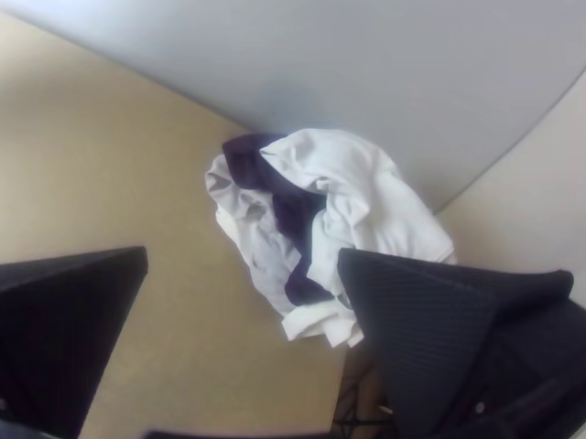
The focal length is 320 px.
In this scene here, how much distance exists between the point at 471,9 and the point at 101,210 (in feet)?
2.43

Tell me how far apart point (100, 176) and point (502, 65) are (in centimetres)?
80.5

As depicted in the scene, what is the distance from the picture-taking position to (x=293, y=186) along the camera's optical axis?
1.179 feet

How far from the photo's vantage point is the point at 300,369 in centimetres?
43.1

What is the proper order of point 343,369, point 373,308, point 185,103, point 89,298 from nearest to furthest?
point 89,298 → point 373,308 → point 343,369 → point 185,103

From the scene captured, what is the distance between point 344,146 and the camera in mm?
390

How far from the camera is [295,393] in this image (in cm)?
40.9

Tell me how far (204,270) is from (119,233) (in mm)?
132

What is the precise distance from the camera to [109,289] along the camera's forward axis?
7.6cm

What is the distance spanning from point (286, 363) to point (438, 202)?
653 millimetres

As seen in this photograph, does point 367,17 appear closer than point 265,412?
No

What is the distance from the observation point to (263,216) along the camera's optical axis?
42.5 cm

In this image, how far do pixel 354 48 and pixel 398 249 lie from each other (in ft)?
1.39

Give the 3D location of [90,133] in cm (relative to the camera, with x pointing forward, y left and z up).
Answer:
(43.1, 33.6, 13.8)

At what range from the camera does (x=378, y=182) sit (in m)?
0.39

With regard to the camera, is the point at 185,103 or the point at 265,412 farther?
the point at 185,103

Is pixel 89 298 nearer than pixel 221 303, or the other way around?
pixel 89 298

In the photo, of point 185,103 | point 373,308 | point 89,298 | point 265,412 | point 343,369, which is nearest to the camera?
point 89,298

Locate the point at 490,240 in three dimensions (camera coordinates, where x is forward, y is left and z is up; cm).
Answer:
(72.8, -53.5, -7.6)

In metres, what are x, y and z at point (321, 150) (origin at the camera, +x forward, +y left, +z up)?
(0.379, -0.036, 0.084)

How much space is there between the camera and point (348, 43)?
546mm

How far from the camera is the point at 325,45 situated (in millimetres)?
557

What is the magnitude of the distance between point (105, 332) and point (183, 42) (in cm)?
68.6
